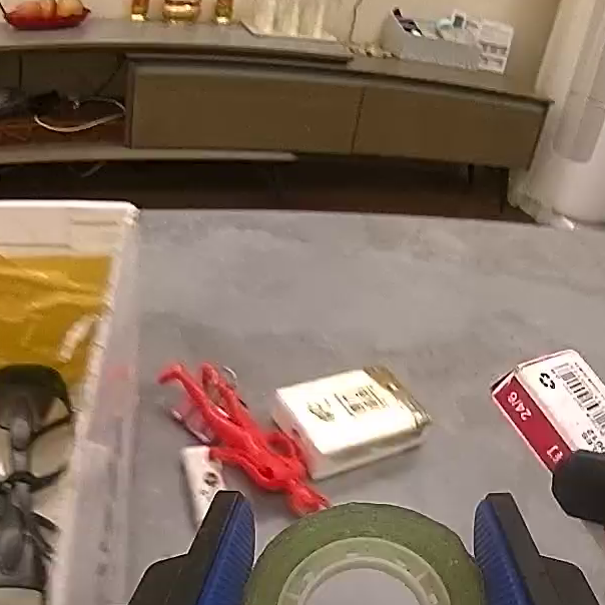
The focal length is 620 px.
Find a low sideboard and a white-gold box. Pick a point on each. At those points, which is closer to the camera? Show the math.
Low sideboard: pixel (163, 100), depth: about 131.1 cm
White-gold box: pixel (354, 421), depth: about 32.9 cm
Compare the depths: 32.9 < 131.1
Closer: white-gold box
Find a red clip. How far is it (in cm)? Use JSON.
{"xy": [243, 441], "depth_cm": 31.4}
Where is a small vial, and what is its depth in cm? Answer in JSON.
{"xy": [198, 476], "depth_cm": 29.5}
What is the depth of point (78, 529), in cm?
14.4
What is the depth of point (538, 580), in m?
0.087
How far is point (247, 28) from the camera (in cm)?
147.6
